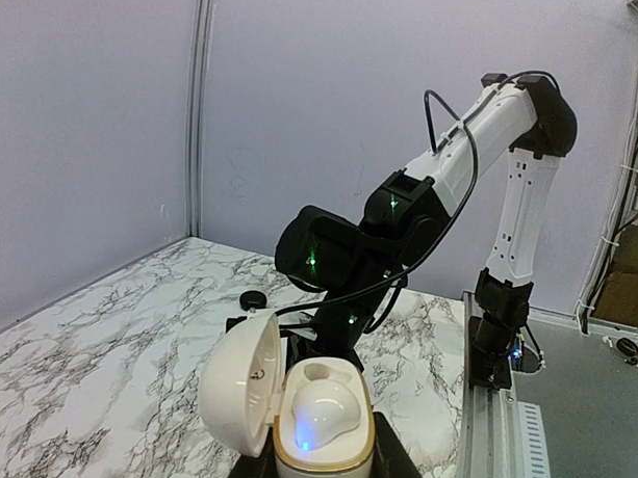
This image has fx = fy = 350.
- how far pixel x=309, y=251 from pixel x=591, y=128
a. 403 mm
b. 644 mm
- b
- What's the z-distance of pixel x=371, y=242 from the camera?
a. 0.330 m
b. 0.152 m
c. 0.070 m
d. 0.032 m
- a
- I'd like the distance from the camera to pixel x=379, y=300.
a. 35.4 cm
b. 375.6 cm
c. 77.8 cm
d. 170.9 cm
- a
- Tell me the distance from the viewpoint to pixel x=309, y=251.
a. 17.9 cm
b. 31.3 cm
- b
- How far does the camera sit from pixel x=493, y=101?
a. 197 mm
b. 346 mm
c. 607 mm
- b
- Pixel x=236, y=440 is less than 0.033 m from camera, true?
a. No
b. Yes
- a
